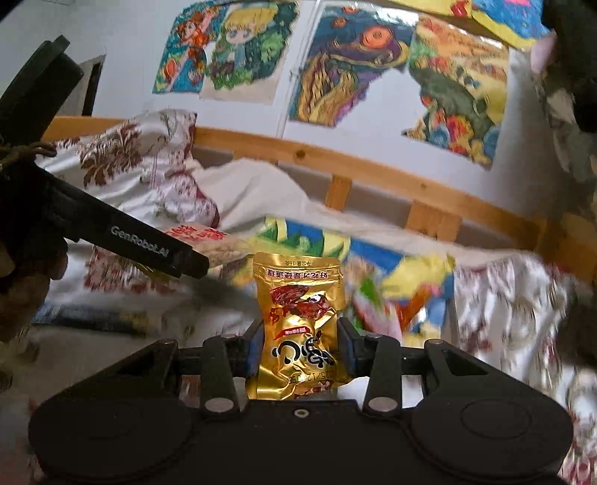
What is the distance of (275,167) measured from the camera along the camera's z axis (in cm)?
60.7

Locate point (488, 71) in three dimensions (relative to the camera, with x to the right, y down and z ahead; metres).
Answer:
(0.466, -0.466, 0.456)

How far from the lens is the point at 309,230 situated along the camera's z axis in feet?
1.70

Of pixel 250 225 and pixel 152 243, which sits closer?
pixel 152 243

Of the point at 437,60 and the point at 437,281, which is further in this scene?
the point at 437,60

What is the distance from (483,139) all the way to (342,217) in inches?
16.00

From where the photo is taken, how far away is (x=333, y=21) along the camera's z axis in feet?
1.78

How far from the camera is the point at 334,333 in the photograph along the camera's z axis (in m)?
0.14

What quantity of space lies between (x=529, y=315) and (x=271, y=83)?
768 mm

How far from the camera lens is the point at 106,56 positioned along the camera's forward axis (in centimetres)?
80.8

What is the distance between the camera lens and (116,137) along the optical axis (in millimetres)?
408

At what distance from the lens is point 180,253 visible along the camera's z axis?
0.421 ft

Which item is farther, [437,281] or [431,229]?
[431,229]

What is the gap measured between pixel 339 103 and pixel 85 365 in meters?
0.70

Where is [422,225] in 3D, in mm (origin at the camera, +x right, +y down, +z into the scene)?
(265, -72, 569)

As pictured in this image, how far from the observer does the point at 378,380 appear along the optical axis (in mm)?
67

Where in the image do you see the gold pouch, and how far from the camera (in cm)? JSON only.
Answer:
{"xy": [299, 317], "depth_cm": 14.5}

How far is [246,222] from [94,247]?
0.28m
